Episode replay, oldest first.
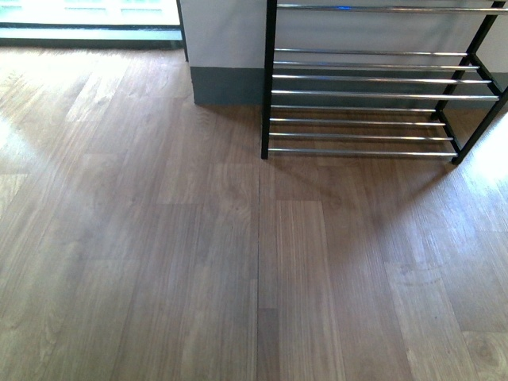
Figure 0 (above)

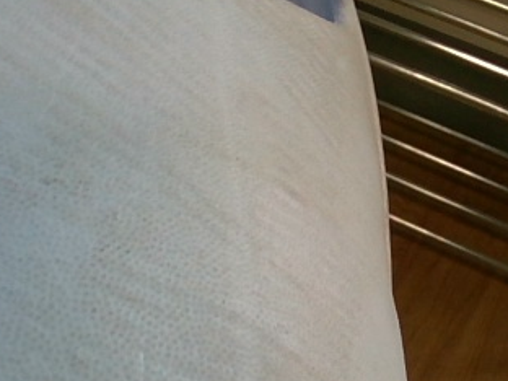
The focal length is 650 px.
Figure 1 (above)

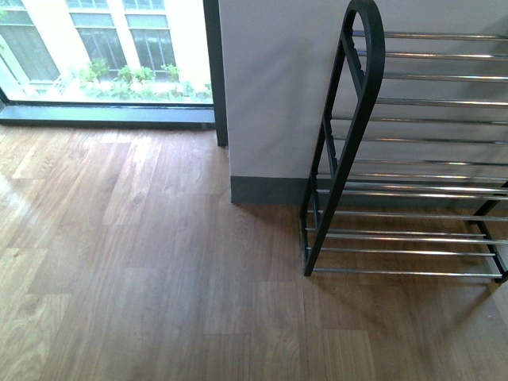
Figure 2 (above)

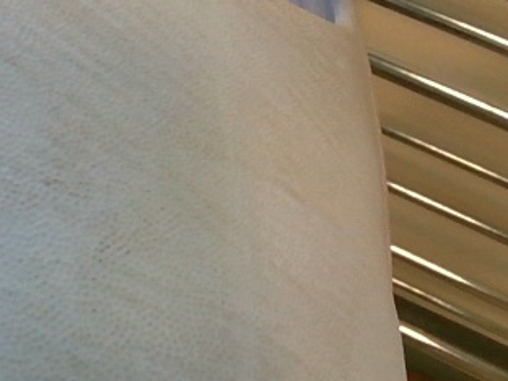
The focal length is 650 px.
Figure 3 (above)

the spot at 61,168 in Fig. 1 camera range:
0.066 metres
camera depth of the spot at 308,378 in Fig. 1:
0.065 metres
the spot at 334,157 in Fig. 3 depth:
0.081 metres
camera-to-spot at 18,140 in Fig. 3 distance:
0.067 metres
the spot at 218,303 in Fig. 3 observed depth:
0.066 metres
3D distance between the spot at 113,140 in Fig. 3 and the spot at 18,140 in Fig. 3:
0.009 metres
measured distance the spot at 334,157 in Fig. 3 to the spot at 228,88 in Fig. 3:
0.015 metres
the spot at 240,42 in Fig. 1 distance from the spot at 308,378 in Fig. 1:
0.041 metres
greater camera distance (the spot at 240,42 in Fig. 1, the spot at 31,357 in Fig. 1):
the spot at 240,42 in Fig. 1
